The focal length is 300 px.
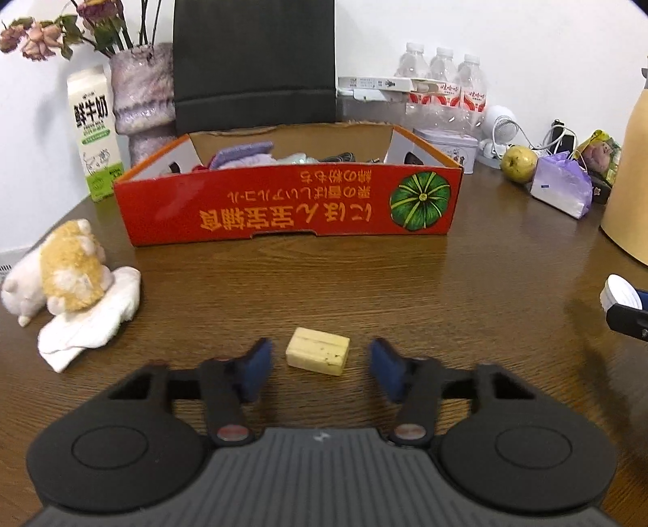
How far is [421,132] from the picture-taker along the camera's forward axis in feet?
1.442

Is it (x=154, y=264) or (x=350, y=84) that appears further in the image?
(x=350, y=84)

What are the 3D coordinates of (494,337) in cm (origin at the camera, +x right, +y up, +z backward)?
(11.5, -4.4, -17.5)

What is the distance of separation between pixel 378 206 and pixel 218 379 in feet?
0.691

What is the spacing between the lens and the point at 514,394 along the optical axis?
0.073m

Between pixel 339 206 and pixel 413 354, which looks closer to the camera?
pixel 413 354

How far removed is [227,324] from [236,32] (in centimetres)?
41.5

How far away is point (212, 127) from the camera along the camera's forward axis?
1.346 ft

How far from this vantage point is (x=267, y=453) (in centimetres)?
5.3

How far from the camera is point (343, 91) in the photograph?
39.7 centimetres

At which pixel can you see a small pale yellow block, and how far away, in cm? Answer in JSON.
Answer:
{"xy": [318, 352], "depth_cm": 15.6}

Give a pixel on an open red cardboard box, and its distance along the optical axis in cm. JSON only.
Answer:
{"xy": [283, 211], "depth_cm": 25.5}

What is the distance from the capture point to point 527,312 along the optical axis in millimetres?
191

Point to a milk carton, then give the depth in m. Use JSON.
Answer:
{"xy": [96, 133], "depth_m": 0.345}

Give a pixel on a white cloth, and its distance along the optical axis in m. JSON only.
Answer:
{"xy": [89, 324], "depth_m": 0.161}

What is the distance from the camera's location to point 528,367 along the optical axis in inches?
5.96

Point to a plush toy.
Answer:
(60, 267)

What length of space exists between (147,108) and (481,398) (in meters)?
0.523

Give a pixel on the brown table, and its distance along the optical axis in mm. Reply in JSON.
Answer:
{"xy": [445, 283], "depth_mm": 220}

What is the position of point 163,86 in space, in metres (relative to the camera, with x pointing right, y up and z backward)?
(-0.252, 0.293, -0.366)

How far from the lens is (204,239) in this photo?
267 mm

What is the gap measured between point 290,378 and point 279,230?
0.147m

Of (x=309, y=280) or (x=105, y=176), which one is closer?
(x=309, y=280)
